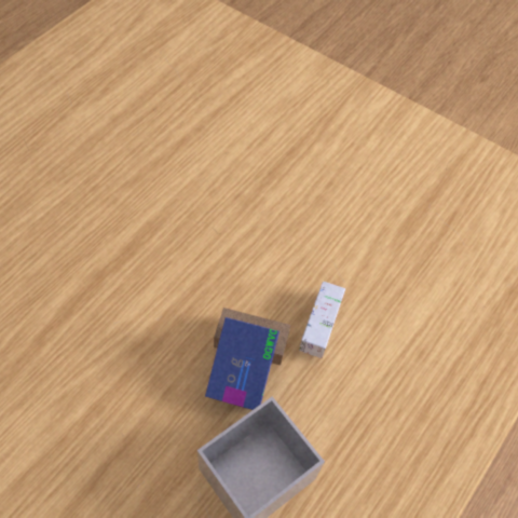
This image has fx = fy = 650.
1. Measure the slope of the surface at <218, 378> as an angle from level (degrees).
27 deg
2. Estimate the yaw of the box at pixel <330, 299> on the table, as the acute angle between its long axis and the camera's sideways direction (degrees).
70 deg
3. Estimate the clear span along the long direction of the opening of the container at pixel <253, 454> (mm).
70 millimetres
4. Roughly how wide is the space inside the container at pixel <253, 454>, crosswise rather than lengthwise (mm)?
60 millimetres
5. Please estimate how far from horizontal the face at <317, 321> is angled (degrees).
0 deg
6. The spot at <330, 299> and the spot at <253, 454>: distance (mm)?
162 millimetres
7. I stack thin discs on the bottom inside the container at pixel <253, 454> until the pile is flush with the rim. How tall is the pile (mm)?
54 millimetres
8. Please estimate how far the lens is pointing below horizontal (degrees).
58 deg
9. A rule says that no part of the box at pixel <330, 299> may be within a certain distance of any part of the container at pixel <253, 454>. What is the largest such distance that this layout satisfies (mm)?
73 millimetres
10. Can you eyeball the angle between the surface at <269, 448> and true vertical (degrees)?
90 deg
